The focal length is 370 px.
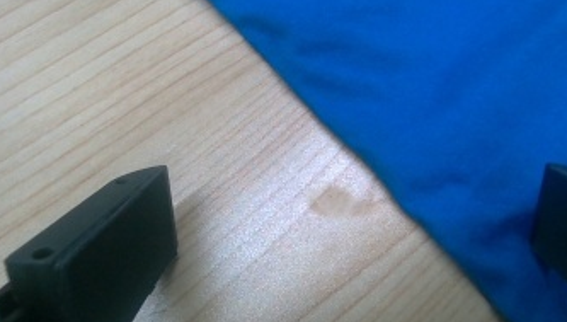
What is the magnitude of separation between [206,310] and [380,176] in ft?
0.188

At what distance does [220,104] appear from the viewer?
0.116m

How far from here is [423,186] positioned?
99 mm

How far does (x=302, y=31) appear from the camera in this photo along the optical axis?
0.121 meters

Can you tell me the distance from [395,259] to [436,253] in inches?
0.43

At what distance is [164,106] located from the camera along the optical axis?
0.384 feet

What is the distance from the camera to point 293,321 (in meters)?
0.091

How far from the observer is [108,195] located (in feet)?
0.240

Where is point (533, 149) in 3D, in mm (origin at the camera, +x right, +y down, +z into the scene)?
(71, -3, 99)

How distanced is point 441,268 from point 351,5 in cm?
8.7

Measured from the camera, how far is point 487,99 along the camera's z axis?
0.106 metres

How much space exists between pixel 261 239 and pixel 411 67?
0.069 metres

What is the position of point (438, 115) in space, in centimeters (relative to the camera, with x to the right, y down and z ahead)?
(4.6, -1.4, 10.6)

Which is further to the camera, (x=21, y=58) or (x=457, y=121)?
(x=21, y=58)

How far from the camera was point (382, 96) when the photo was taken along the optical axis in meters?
0.110

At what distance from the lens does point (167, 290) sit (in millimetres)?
96

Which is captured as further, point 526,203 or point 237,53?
point 237,53

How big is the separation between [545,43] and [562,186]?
0.208ft

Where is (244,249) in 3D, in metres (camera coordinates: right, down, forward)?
(-0.010, 0.023, 0.099)

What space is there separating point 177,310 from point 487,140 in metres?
0.095
